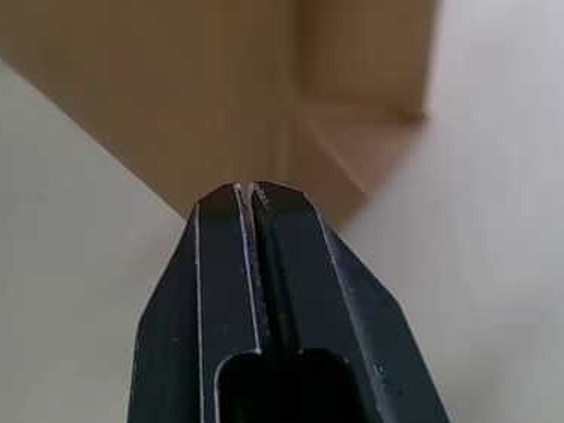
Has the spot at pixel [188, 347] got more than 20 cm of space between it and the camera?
no
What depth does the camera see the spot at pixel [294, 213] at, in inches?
The range from the camera to the spot at pixel [294, 213] is 3.1 in.
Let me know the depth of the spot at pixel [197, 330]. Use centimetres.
The estimated depth of the spot at pixel [197, 330] from the camera is 6.6 cm.
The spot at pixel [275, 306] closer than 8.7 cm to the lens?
yes
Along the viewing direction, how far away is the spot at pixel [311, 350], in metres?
The distance between the lens and the spot at pixel [311, 350] is 0.064 m.
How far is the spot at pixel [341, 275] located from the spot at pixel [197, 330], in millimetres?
Taking depth into account, the spot at pixel [341, 275] and the spot at pixel [197, 330] are 18 mm apart.
